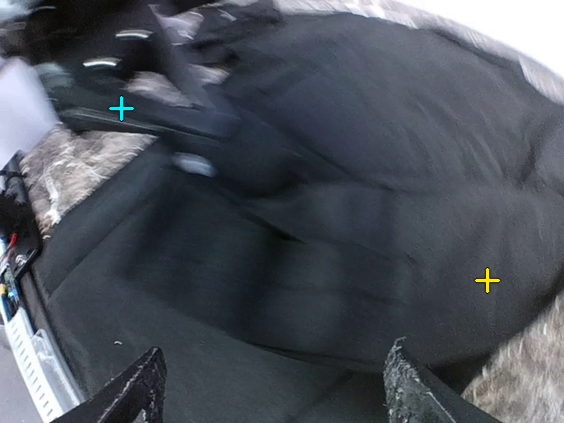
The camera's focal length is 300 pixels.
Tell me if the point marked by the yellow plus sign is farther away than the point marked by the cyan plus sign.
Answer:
yes
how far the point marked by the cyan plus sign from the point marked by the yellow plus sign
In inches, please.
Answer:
11.0
